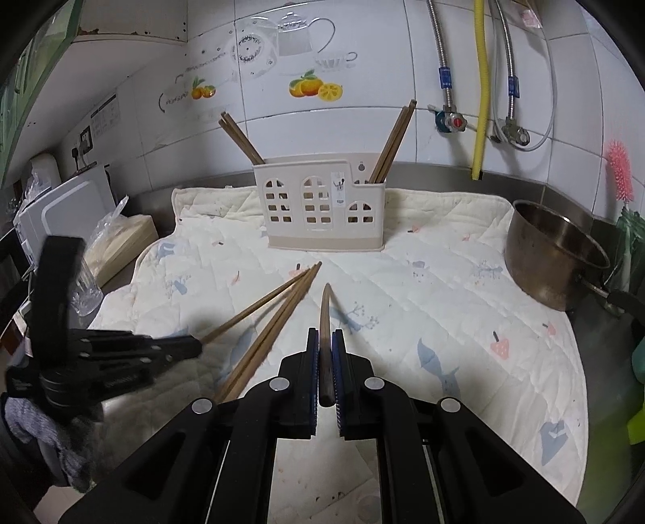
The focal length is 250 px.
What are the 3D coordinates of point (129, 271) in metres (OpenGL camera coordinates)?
(-0.424, 0.005, -0.427)

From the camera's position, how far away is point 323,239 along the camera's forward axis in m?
0.382

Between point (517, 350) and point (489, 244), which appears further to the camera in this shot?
point (489, 244)

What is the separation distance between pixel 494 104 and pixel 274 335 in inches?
20.70

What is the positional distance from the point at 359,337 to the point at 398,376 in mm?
59

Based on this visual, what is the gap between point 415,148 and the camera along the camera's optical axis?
0.403 meters

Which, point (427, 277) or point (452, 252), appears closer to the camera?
point (427, 277)

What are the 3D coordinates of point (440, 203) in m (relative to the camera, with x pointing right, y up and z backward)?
(0.223, 0.132, -0.414)

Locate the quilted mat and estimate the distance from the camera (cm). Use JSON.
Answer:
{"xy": [443, 291], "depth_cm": 28.7}

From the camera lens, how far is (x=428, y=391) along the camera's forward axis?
7.22 inches

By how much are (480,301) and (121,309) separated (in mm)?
523

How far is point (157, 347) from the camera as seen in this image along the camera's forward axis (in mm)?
155

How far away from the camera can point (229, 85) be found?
372 millimetres

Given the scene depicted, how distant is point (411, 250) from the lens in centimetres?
37.2

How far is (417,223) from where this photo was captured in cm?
42.6

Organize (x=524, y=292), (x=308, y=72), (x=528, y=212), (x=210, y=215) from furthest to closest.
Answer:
1. (x=210, y=215)
2. (x=308, y=72)
3. (x=528, y=212)
4. (x=524, y=292)

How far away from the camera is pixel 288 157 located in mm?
377

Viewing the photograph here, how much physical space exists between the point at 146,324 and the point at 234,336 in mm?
149
